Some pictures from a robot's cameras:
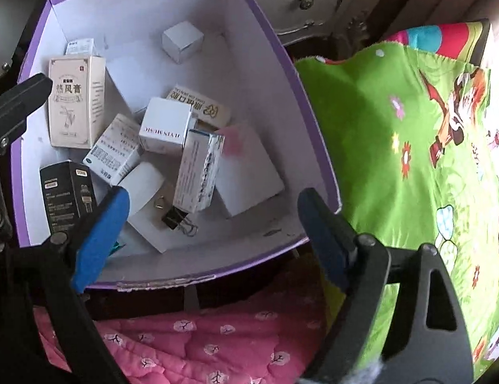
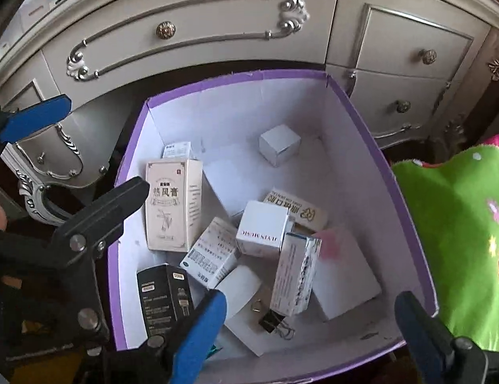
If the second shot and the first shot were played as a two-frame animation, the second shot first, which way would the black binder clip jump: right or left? left
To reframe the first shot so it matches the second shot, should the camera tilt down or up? up
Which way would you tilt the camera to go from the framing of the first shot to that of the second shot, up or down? up
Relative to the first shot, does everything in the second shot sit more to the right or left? right
